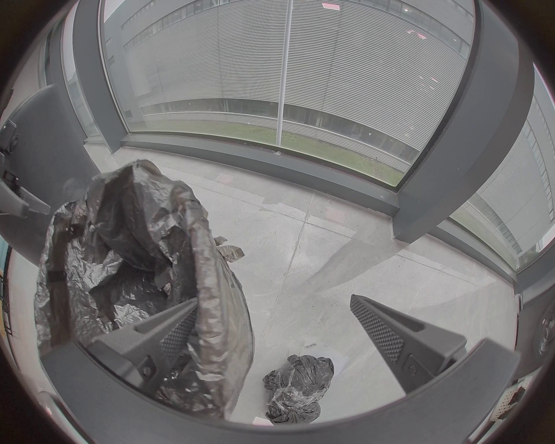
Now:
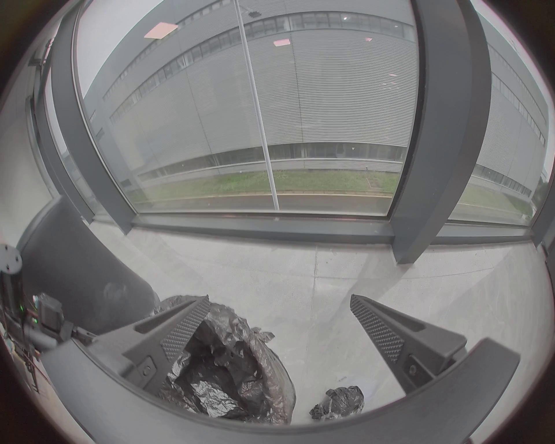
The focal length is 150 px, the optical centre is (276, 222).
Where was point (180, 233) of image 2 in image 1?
[168, 153]
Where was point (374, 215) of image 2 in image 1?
[383, 182]
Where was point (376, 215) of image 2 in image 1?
[385, 182]
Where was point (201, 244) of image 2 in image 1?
[188, 165]
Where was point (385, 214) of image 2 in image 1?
[394, 185]
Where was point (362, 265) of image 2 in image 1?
[359, 226]
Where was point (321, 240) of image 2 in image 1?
[320, 187]
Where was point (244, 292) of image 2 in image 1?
[221, 220]
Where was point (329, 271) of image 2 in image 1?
[322, 221]
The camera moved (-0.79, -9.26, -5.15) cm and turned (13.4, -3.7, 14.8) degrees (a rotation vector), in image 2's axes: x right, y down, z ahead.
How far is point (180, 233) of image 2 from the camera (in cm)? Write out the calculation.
Same point in image 1: (168, 153)
Lens distortion: too large to triangulate
Depth by eye ≈ 63.3 cm
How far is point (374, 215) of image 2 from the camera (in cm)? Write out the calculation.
Same point in image 1: (383, 182)
Lens distortion: too large to triangulate
Depth by eye ≈ 45.6 cm
